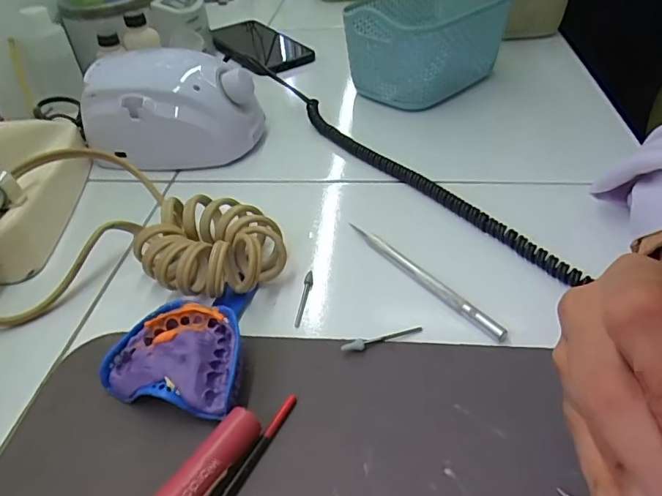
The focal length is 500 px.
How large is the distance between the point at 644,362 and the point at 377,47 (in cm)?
41.2

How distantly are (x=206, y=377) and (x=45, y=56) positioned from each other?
1.399ft

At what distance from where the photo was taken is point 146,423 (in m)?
0.248

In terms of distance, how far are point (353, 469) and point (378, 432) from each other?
21 millimetres

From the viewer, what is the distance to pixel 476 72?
1.718 ft

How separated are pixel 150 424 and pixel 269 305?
9.6 cm

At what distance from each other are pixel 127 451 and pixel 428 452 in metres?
0.143

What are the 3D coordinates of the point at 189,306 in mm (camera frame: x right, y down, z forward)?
(-79, 33, 279)

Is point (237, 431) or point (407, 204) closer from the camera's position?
point (237, 431)

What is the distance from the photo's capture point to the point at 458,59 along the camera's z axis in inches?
19.04

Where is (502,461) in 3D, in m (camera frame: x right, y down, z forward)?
(0.077, 0.096, 0.222)

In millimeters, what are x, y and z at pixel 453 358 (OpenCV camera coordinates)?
(66, 60, 269)

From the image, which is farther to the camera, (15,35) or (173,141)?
(15,35)

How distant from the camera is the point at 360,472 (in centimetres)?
22.5

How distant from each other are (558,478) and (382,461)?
7.5 cm

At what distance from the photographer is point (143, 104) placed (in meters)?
0.406

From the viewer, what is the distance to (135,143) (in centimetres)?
42.5

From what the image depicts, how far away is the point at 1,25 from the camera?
1.598 ft

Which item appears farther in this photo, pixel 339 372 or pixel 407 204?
pixel 407 204

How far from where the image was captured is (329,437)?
238mm

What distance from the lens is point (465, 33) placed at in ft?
1.533

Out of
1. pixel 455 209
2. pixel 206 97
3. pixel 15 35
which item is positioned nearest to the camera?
pixel 455 209

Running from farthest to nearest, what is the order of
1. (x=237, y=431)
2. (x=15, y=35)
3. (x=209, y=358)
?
1. (x=15, y=35)
2. (x=209, y=358)
3. (x=237, y=431)
